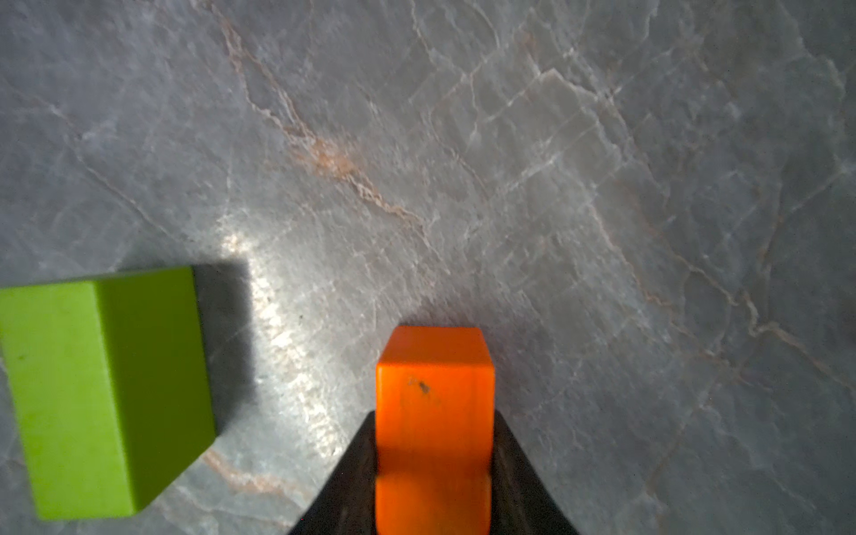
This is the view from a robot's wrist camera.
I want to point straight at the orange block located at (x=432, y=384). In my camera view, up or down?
up
